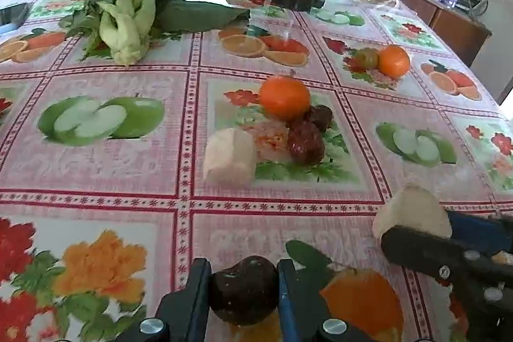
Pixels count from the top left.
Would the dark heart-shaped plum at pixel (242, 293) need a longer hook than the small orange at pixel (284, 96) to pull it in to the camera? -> no
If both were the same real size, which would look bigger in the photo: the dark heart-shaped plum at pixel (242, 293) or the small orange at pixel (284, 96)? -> the dark heart-shaped plum
